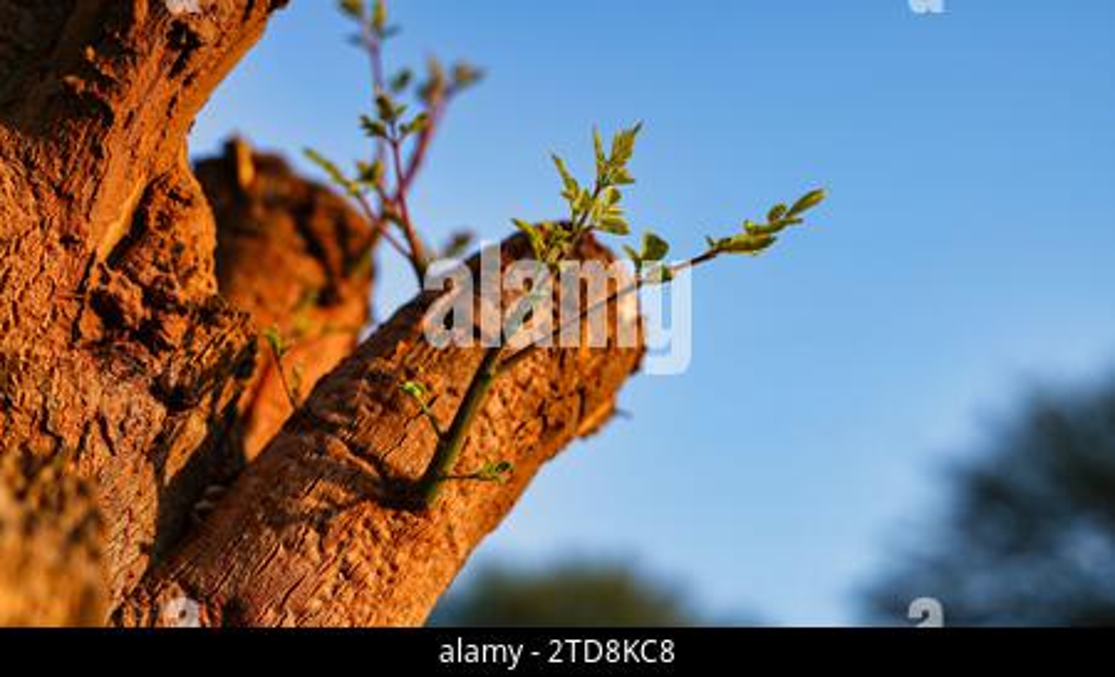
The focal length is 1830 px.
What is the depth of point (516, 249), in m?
0.706
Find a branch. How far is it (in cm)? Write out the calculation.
Location: (360, 477)
Edges: (117, 621), (618, 348)
Size in the image = sqrt((618 - 117)^2 + (621 - 348)^2) = 571 px
Real size ≈ 19.5 cm
Depth = focal length * real size / size in the image = 1830 * 19.5 / 571 = 62.5 cm
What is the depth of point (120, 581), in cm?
60.0
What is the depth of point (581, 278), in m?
0.707
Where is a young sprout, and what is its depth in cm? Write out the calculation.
Location: (281, 368)
Edges: (271, 326), (301, 405)
Size in the image = sqrt((301 - 271)^2 + (405 - 326)^2) = 85 px
Real size ≈ 3.0 cm
Depth = focal length * real size / size in the image = 1830 * 3.0 / 85 = 64.6 cm
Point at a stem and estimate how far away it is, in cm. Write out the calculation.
Location: (605, 303)
Edges: (499, 365), (717, 251)
Size in the image = sqrt((717 - 499)^2 + (365 - 251)^2) = 246 px
Real size ≈ 8.1 cm
Depth = focal length * real size / size in the image = 1830 * 8.1 / 246 = 60.3 cm
